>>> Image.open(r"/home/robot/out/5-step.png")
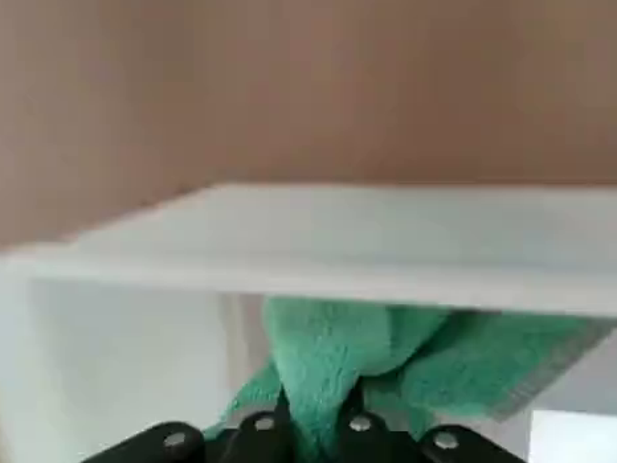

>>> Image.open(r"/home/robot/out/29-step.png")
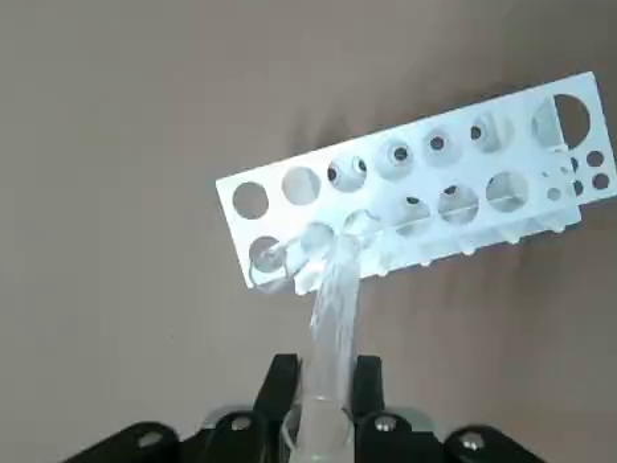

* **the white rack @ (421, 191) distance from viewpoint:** 285 millimeters
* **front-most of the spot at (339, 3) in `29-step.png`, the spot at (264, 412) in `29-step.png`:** the spot at (264, 412) in `29-step.png`
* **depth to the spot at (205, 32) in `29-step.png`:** 392 millimeters
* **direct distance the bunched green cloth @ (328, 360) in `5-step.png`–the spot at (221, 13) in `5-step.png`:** 134 millimeters
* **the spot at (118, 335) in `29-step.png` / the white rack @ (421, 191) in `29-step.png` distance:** 303 millimeters
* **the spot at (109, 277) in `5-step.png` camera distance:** 183 millimeters
